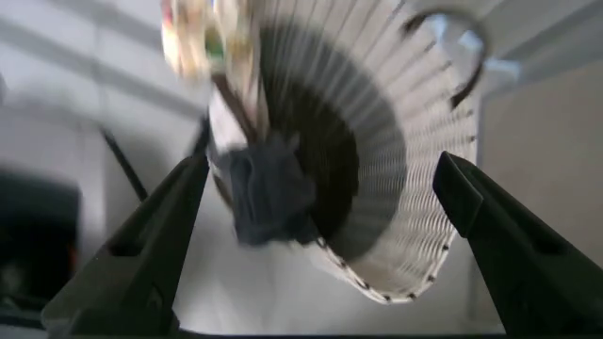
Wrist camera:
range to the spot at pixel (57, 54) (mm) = 701
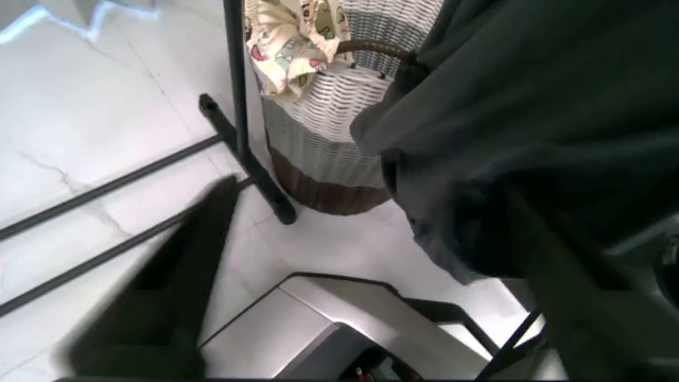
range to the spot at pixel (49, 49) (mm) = 866
